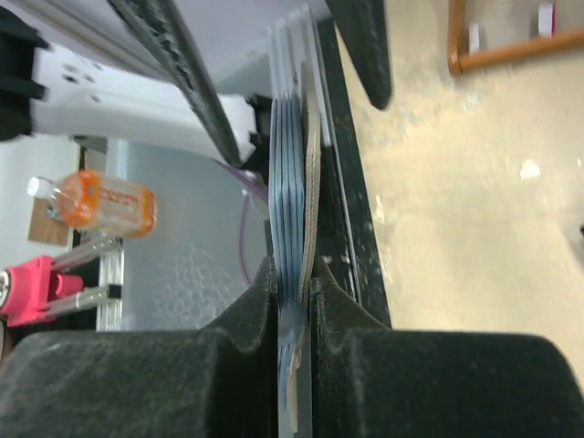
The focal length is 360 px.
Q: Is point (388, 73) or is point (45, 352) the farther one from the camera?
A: Point (388, 73).
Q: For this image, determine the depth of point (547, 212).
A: 14 inches.
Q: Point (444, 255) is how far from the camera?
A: 16 inches.
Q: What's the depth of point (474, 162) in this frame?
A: 16 inches.
